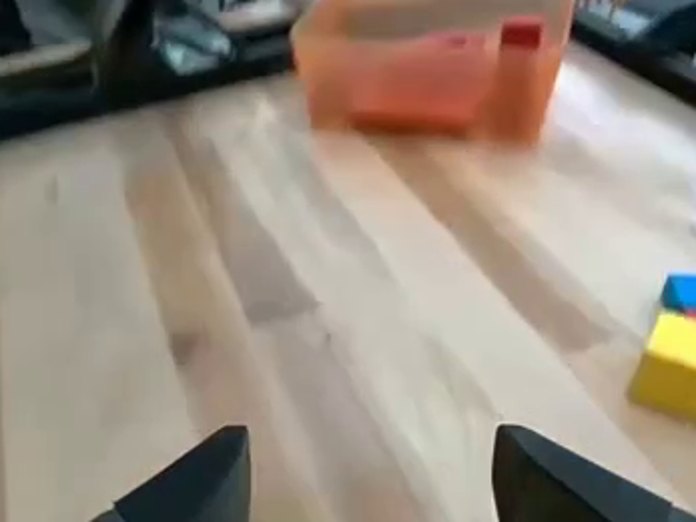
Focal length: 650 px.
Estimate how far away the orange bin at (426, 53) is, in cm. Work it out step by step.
True size ≈ 18.0 cm
Opposite edges: (295, 62), (560, 62)
Size in the image = 560 - 295 = 265 px
Distance = focal length × true size / size in the image = 650 × 18.0 / 265 = 44.2 cm
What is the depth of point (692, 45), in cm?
51.8
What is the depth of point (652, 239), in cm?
37.1
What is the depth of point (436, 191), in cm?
42.1
